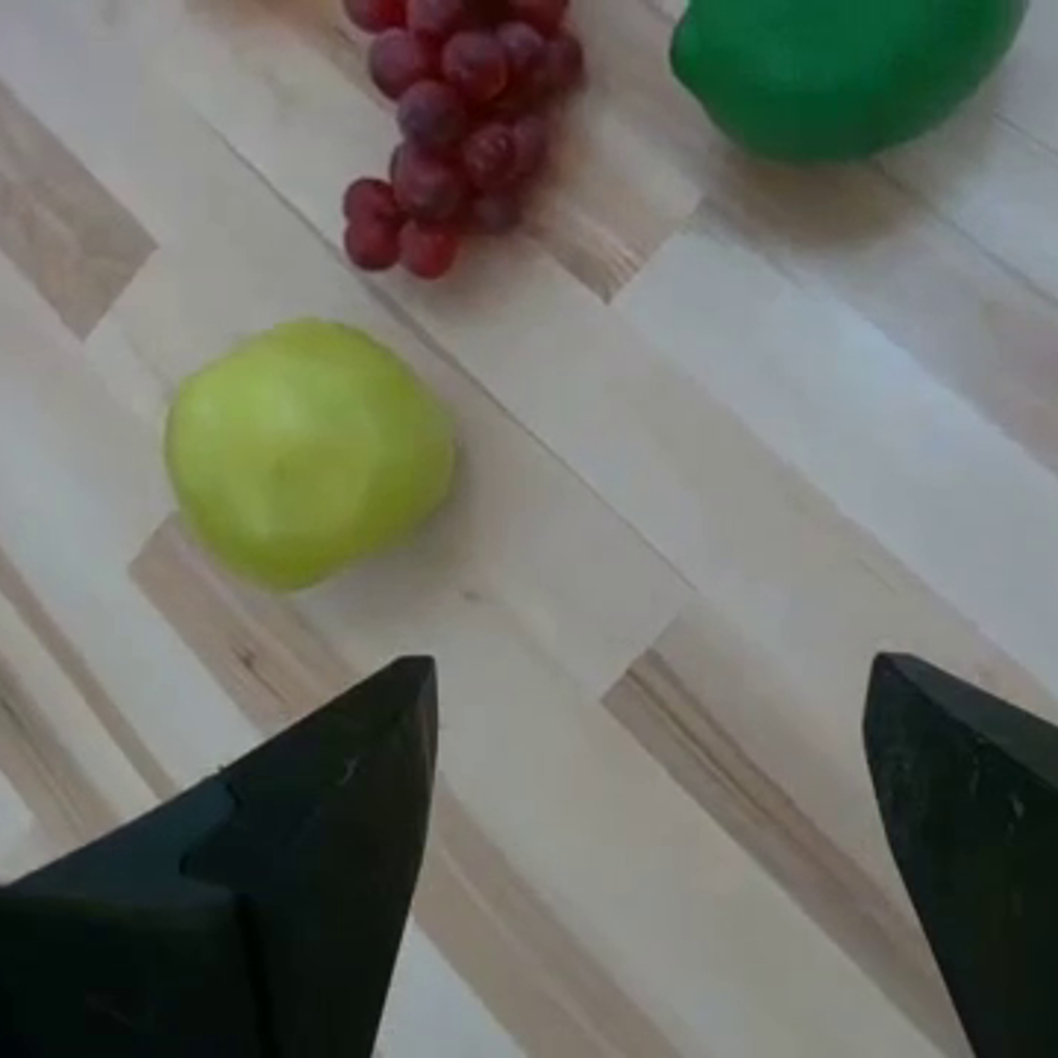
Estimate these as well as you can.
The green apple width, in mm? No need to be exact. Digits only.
75
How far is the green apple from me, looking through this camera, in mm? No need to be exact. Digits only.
246
